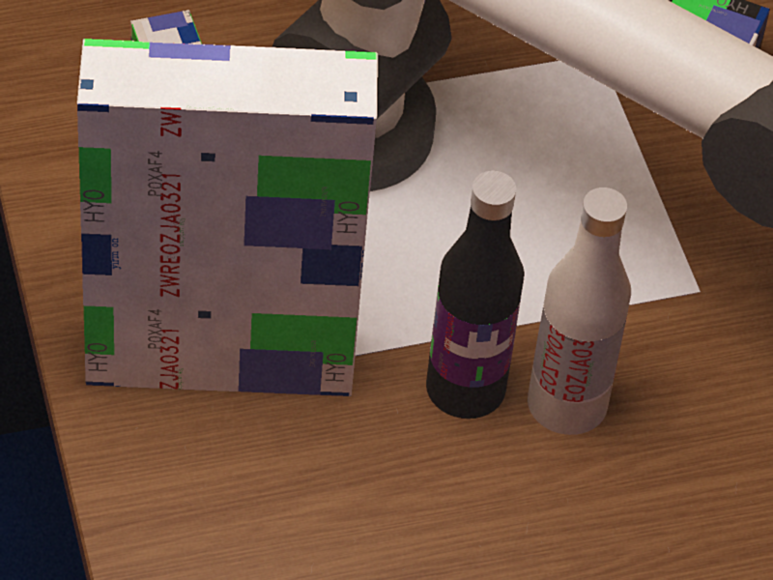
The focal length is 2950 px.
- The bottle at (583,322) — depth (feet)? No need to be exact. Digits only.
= 7
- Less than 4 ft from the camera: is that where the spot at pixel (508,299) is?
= no
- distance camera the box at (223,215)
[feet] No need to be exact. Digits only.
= 7
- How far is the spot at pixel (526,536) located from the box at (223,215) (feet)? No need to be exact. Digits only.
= 1
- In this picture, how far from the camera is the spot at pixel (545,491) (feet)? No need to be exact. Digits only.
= 7
